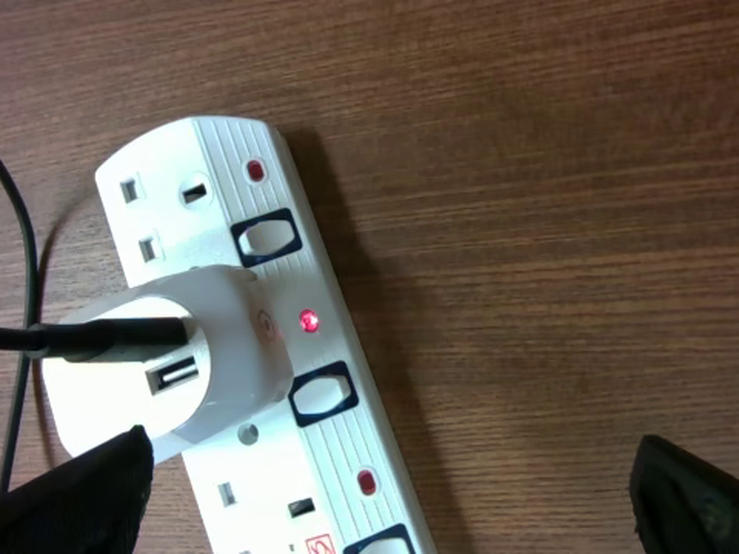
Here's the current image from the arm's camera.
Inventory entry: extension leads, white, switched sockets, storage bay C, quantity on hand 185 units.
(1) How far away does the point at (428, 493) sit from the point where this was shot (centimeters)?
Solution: 17.2 cm
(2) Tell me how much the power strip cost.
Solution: I can't tell the power strip's price from the photo.
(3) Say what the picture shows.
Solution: The picture shows a white multi-socket power strip with a white adapter and black cable plugged into it, resting on a brown wood-grain surface.
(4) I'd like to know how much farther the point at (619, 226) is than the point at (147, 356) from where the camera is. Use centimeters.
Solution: 3.2 cm
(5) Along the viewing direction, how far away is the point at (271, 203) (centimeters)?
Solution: 17.2 cm
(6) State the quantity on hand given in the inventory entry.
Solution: The quantity on hand is 185 units.
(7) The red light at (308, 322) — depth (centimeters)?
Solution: 16.6 cm
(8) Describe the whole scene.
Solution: A white power strip with switches and red indicator lights lies at an angle on a dark brown wood-grain surface. A white plug adapter with a black cable is plugged into one of its sockets, and one indicator is glowing. Dark gripper fingers show at the lower left and right edges.
